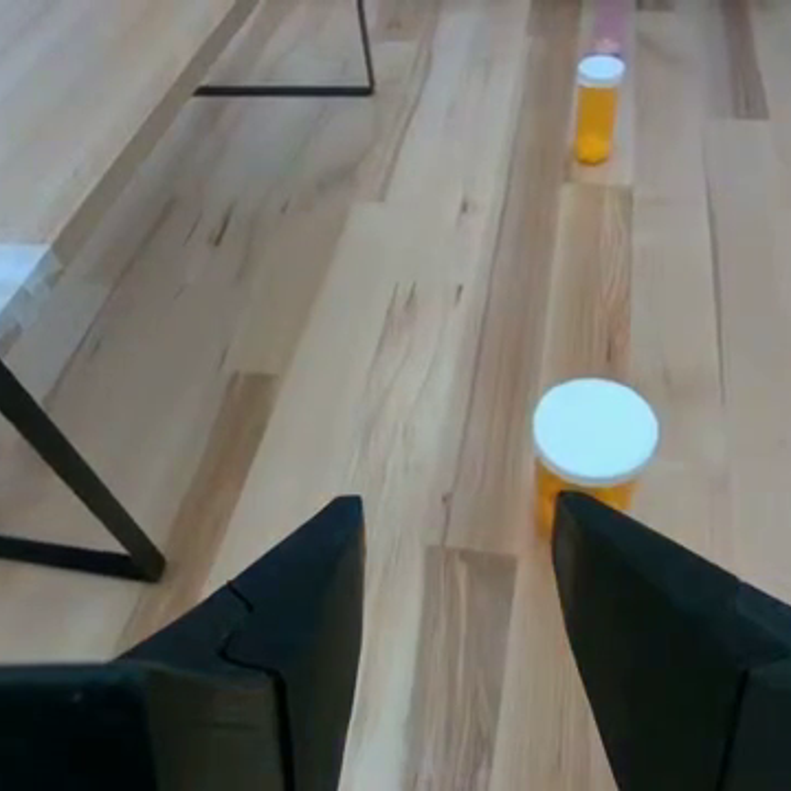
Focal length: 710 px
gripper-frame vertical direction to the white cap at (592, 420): down
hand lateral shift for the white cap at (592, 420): 63 millimetres right
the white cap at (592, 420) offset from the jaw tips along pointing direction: 148 millimetres
